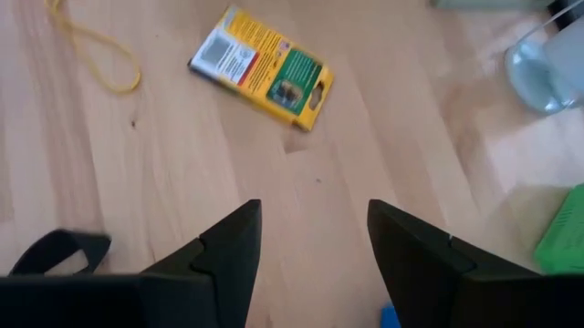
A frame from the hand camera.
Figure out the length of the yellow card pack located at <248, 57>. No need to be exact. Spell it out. Four inches.
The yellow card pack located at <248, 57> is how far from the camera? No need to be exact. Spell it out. Ten inches.
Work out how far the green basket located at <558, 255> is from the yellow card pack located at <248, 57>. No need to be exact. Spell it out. Fourteen inches.
